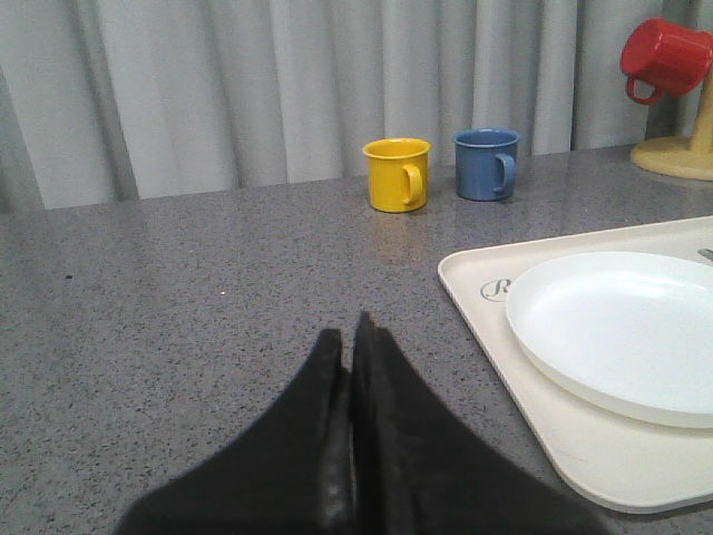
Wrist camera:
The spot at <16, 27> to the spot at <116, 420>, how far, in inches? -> Just about 20.1 inches.
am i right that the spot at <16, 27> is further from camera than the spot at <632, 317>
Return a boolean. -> True
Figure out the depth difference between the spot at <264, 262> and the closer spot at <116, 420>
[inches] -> Around 7.4 inches deeper.
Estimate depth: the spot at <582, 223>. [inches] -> Roughly 22.3 inches.
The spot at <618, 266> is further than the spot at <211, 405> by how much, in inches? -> The spot at <618, 266> is farther by 3.8 inches.
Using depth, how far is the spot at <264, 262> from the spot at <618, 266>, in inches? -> Approximately 12.4 inches.
